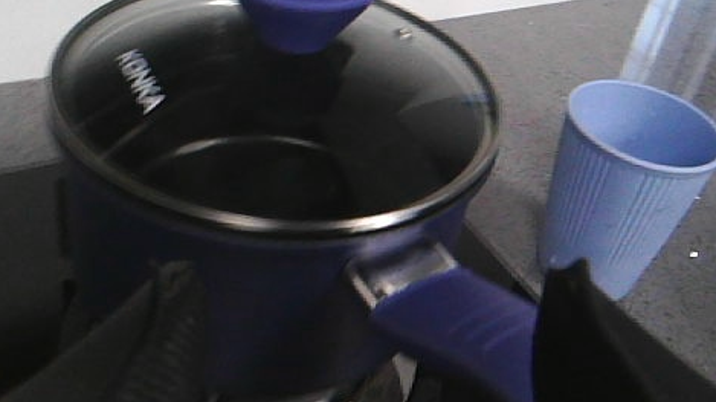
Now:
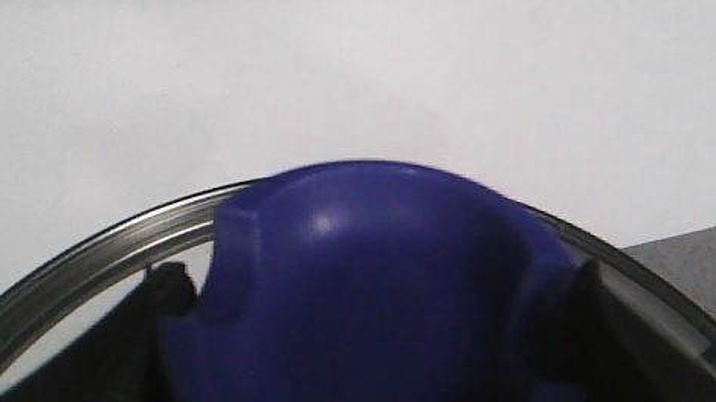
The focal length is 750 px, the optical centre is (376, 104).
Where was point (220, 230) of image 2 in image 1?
moved
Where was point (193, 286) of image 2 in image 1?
on the gripper
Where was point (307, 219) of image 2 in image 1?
moved
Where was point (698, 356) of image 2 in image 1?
on the gripper
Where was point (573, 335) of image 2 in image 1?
on the gripper
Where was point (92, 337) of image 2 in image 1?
on the gripper
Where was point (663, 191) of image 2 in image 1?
out of view
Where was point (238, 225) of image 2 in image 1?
moved
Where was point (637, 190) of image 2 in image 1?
out of view
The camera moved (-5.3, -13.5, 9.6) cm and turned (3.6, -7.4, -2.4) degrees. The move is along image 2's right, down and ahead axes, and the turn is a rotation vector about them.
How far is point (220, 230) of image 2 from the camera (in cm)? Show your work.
Match in image 1: it moved, so can't triangulate
Depth by eye ≈ 11.2 cm
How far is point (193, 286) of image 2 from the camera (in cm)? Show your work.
Match in image 1: it moves with the camera, so can't triangulate
Depth by eye ≈ 11.1 cm
